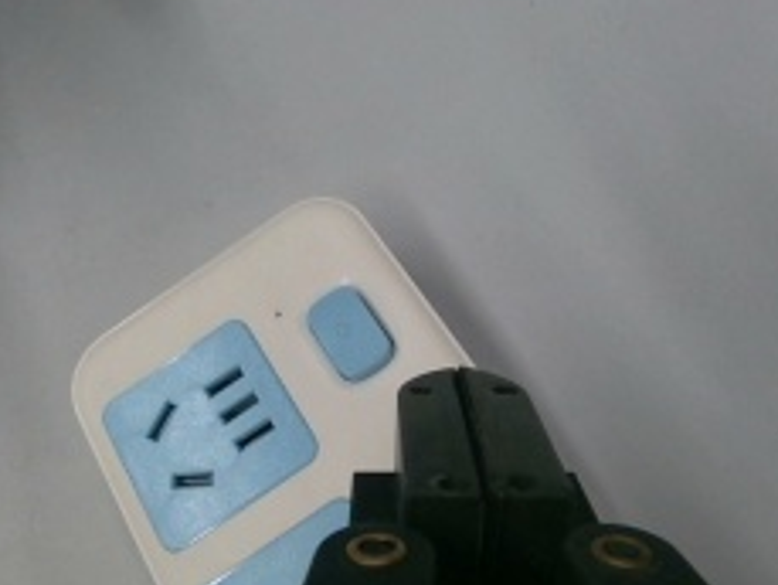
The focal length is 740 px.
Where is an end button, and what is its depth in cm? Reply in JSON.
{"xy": [351, 338], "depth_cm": 13.8}
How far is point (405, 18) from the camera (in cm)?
19.6
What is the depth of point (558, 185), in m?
0.172
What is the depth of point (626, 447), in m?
0.151
